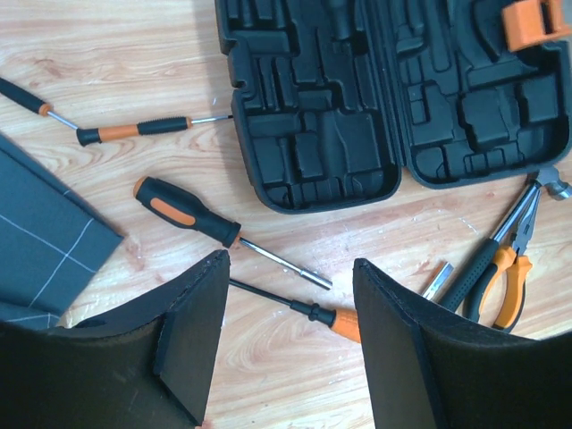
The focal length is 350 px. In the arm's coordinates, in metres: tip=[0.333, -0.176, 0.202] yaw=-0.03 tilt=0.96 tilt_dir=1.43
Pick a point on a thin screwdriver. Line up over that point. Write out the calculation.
Thin screwdriver: pixel (170, 201)
Spot straight below the gripper: (262, 252)
Error right in the picture ~ -0.080 m
Error up in the picture ~ 0.042 m
Picture right, in the arm's axes = (cos(yaw), sin(yaw)) = (cos(-0.03), sin(-0.03)) = (1.000, -0.030)
Picture up, in the arm's axes = (-sin(yaw), cos(yaw)) = (0.030, 1.000)
Move = error right * picture right + error up * picture up = -0.080 * (1.000, -0.030) + 0.042 * (0.030, 1.000) = (-0.079, 0.044) m
Goal = tip + move = (0.333, -0.176) + (-0.079, 0.044) = (0.254, -0.132) m
Distance to move = sqrt((-0.079)**2 + 0.044**2) = 0.090 m
Lined up before the move (within 0.02 m)? 0.090 >= 0.02, so no
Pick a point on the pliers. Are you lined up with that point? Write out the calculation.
Pliers: pixel (509, 259)
Spot straight below the gripper: (262, 252)
Error right in the picture ~ 0.254 m
Error up in the picture ~ -0.001 m
Picture right, in the arm's axes = (cos(yaw), sin(yaw)) = (cos(-0.03), sin(-0.03)) = (1.000, -0.030)
Picture up, in the arm's axes = (-sin(yaw), cos(yaw)) = (0.030, 1.000)
Move = error right * picture right + error up * picture up = 0.254 * (1.000, -0.030) + (-0.001) * (0.030, 1.000) = (0.254, -0.009) m
Goal = tip + move = (0.333, -0.176) + (0.254, -0.009) = (0.587, -0.185) m
Distance to move = sqrt(0.254**2 + (-0.009)**2) = 0.254 m
Lined up (within 0.02 m)? 0.254 >= 0.02, so no
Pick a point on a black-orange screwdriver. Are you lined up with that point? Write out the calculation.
Black-orange screwdriver: pixel (88, 136)
Spot straight below the gripper: (262, 252)
Error right in the picture ~ -0.154 m
Error up in the picture ~ 0.095 m
Picture right, in the arm's axes = (cos(yaw), sin(yaw)) = (cos(-0.03), sin(-0.03)) = (1.000, -0.030)
Picture up, in the arm's axes = (-sin(yaw), cos(yaw)) = (0.030, 1.000)
Move = error right * picture right + error up * picture up = -0.154 * (1.000, -0.030) + 0.095 * (0.030, 1.000) = (-0.151, 0.100) m
Goal = tip + move = (0.333, -0.176) + (-0.151, 0.100) = (0.182, -0.076) m
Distance to move = sqrt((-0.151)**2 + 0.100**2) = 0.181 m
Lined up (within 0.02 m)? 0.181 >= 0.02, so no
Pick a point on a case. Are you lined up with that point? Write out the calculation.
Case: pixel (356, 89)
Spot straight below the gripper: (262, 252)
Error right in the picture ~ 0.082 m
Error up in the picture ~ 0.156 m
Picture right, in the arm's axes = (cos(yaw), sin(yaw)) = (cos(-0.03), sin(-0.03)) = (1.000, -0.030)
Picture up, in the arm's axes = (-sin(yaw), cos(yaw)) = (0.030, 1.000)
Move = error right * picture right + error up * picture up = 0.082 * (1.000, -0.030) + 0.156 * (0.030, 1.000) = (0.087, 0.154) m
Goal = tip + move = (0.333, -0.176) + (0.087, 0.154) = (0.420, -0.022) m
Distance to move = sqrt(0.087**2 + 0.154**2) = 0.177 m
Lined up (within 0.02 m)? 0.177 >= 0.02, so no
